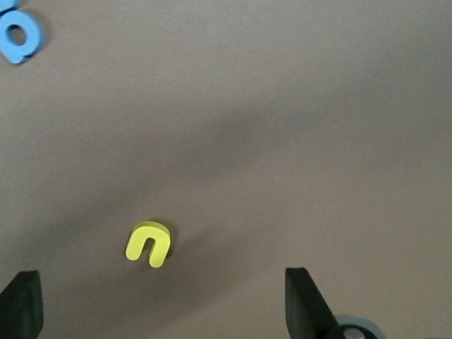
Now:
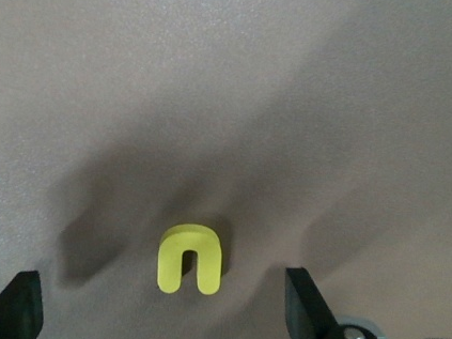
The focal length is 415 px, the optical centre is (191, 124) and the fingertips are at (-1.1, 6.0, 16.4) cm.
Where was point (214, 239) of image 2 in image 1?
[167, 234]
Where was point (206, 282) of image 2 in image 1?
[156, 260]
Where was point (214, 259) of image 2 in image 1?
[164, 245]
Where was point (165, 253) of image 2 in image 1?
[136, 236]
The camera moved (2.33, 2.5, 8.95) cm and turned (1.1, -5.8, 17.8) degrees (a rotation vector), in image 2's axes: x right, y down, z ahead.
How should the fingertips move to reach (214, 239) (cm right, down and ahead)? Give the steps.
Same point in image 1: (167, 234)
Lens distortion: small
Without the rotation = (167, 234) rotated by (-1.1, 5.8, -17.8) degrees = (245, 238)
Parallax in x = 245 − 214 = 31 px
Pixels from centre = 245 − 191 = 54 px
Depth = (focal length × move right − pixels from centre × move ahead) ÷ parallax = (415 × 2.33 − 54 × 8.95) ÷ 31 = (966.95 − 483.3) ÷ 31 = 483.65 ÷ 31 = 15.6 cm
Right of the camera = (x − centre x) × depth ÷ focal length = (214 − 191) × 15.6 ÷ 415 = 0.9 cm
Down from the camera = (y − centre y) × depth ÷ focal length = (239 − 124) × 15.6 ÷ 415 = 4.3 cm
Offset = (right, down, depth) − fingertips = (0.9, 4.3, 15.6) − (-1.1, 6.0, 16.4) = (2.0, -1.7, -0.8) cm
Would the fingertips close on that exact spot? maybe
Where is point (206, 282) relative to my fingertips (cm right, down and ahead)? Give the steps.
Same point in image 1: (156, 260)
Lens distortion: small
Without the rotation = (156, 260) rotated by (-1.1, 5.8, -17.8) degrees = (242, 267)
Parallax in x = 242 − 206 = 36 px
Pixels from centre = 242 − 191 = 51 px
Depth = (focal length × move right − pixels from centre × move ahead) ÷ parallax = (415 × 2.33 − 51 × 8.95) ÷ 36 = (966.95 − 456.45) ÷ 36 = 510.5 ÷ 36 = 14.2 cm
Right of the camera = (x − centre x) × depth ÷ focal length = (206 − 191) × 14.2 ÷ 415 = 0.5 cm
Down from the camera = (y − centre y) × depth ÷ focal length = (282 − 124) × 14.2 ÷ 415 = 5.4 cm
Offset = (right, down, depth) − fingertips = (0.5, 5.4, 14.2) − (-1.1, 6.0, 16.4) = (1.6, -0.6, -2.2) cm
Would the fingertips close on that exact spot? yes
